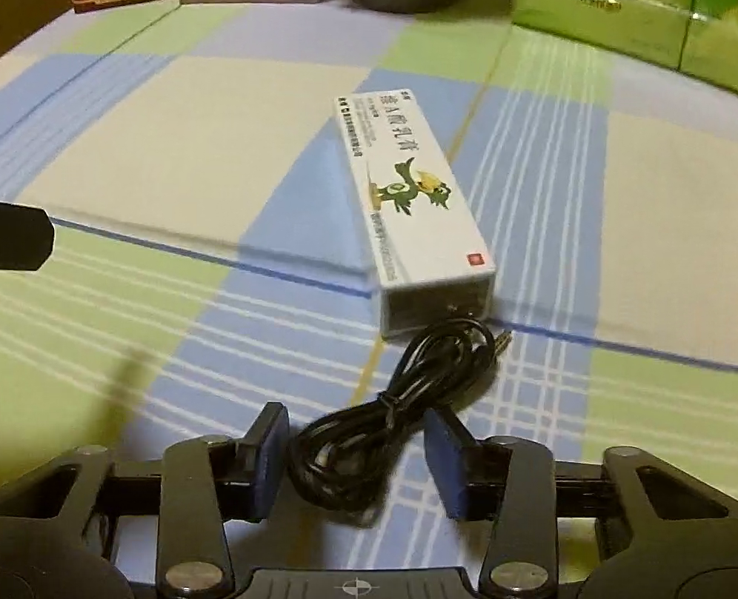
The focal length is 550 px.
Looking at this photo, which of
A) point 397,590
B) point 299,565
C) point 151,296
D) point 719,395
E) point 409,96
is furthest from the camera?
point 409,96

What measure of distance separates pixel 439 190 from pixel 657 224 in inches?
4.19

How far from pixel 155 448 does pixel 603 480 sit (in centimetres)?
13.1

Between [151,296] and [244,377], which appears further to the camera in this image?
[151,296]

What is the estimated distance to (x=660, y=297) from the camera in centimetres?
19.5

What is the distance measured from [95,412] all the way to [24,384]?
0.036 meters

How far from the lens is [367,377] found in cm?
17.9

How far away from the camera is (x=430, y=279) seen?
0.169 m

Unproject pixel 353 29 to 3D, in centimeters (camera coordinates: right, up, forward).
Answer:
(-1.0, 18.7, 35.5)

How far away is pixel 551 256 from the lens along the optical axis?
211mm

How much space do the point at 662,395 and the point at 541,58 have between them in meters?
0.246

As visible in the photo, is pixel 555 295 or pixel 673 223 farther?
pixel 673 223

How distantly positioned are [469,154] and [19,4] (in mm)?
1086

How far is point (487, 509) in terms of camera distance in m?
0.095

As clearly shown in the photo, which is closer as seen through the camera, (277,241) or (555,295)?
(555,295)

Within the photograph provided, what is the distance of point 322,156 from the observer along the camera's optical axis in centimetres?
25.6

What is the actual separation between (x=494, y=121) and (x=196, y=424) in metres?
0.208

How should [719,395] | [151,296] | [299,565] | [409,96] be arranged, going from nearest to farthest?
[299,565], [719,395], [151,296], [409,96]

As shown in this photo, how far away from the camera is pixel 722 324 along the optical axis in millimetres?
185

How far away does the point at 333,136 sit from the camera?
267mm

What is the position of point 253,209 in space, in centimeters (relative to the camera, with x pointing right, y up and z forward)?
(-4.9, 3.8, 23.3)

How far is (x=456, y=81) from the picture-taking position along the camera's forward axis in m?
0.302

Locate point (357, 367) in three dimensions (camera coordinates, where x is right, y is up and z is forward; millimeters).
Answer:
(-4, -22, 181)
